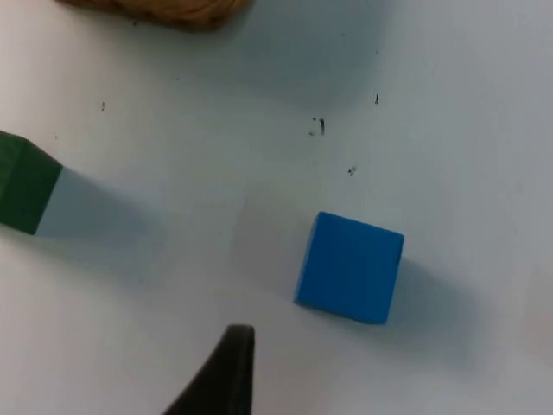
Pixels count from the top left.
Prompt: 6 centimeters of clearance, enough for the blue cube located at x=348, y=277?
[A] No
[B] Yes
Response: [B]

